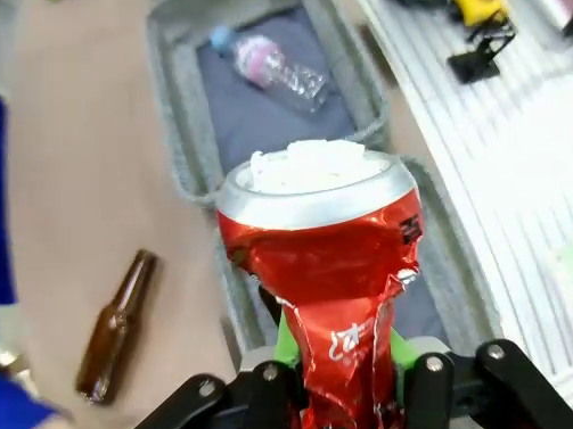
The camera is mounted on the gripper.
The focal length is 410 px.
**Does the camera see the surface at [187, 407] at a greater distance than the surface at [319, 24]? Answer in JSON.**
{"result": false}

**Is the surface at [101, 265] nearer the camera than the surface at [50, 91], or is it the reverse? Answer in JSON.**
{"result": "surface at [101, 265]"}

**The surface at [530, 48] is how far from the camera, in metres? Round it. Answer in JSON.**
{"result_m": 0.60}

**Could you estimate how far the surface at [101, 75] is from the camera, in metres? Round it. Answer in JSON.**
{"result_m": 0.57}

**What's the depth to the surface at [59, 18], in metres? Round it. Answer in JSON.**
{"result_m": 0.63}

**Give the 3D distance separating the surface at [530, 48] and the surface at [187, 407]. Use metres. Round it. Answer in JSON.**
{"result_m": 0.76}

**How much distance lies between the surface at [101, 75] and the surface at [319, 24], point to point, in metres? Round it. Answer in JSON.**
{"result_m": 0.34}

